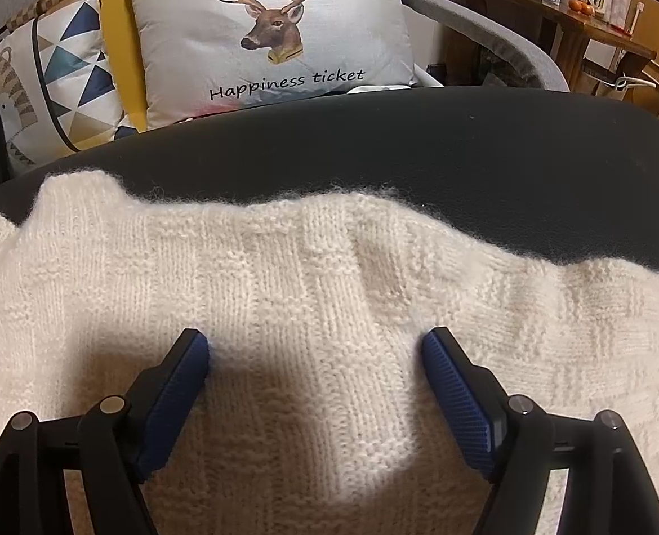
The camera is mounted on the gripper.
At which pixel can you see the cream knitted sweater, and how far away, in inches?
295,296, 4.4 in

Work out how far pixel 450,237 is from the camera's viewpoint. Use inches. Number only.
4.8

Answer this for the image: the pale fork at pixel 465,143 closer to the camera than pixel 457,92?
Pale fork not visible

